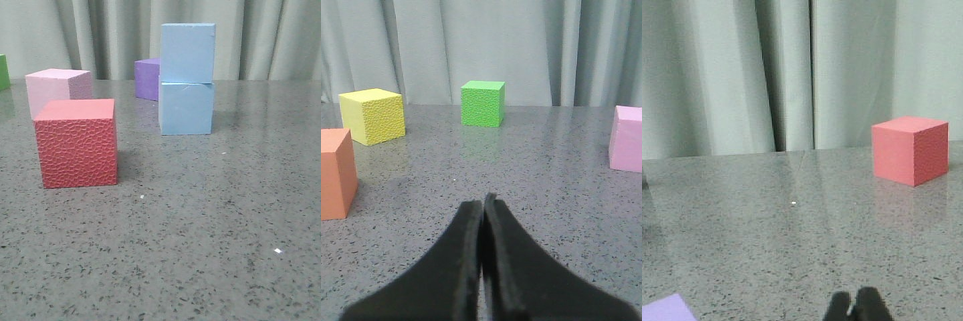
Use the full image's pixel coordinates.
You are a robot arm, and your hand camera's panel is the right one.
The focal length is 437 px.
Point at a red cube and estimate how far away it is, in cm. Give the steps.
Location: (910, 149)
Edges: (872, 151), (948, 151)
Size in the image = 948 - 872 = 76 px
Real size ≈ 8.4 cm
Distance = focal length × real size / size in the image = 437 × 8.4 / 76 = 48.3 cm
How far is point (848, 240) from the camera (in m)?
0.36
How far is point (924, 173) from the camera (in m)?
0.47
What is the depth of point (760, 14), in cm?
58.4
